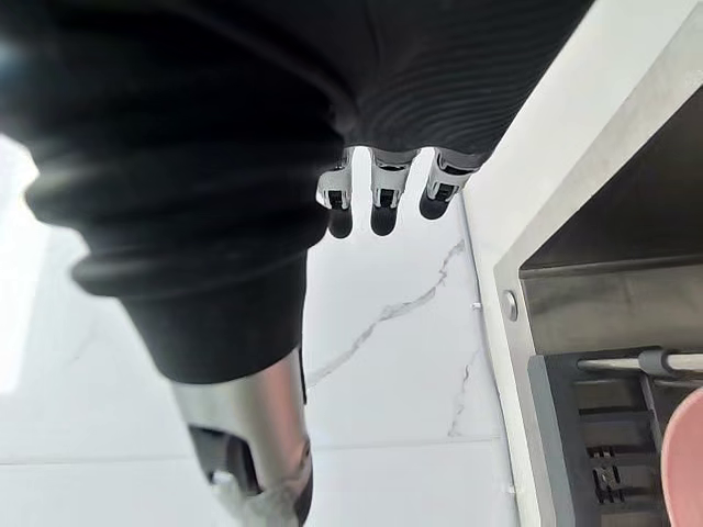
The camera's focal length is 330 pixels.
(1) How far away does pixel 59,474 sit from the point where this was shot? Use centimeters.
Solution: 45.5 centimeters
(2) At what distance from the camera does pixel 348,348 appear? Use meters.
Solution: 0.485 meters
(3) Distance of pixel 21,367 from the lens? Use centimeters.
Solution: 50.4 centimeters
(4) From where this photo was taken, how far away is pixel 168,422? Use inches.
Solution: 18.2 inches
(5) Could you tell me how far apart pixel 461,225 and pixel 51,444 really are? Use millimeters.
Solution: 685 millimeters
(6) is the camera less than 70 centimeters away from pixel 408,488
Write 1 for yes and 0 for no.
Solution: 1
